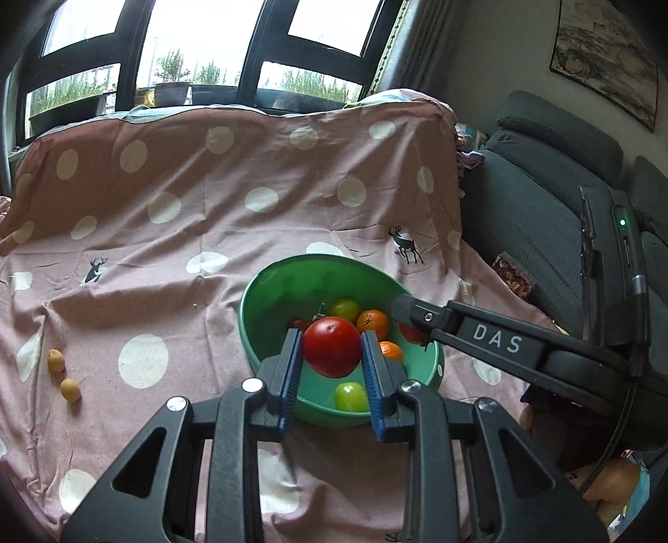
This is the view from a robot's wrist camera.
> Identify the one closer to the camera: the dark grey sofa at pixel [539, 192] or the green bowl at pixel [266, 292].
The green bowl
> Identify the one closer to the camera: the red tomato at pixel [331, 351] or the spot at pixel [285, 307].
The red tomato at pixel [331, 351]
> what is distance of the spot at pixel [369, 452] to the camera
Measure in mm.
Roughly 205 millimetres
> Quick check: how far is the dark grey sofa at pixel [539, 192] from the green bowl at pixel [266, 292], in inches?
Roughly 31.6 inches
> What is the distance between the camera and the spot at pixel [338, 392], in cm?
Roughly 23.2 centimetres
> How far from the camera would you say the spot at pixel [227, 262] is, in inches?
Roughly 14.1 inches
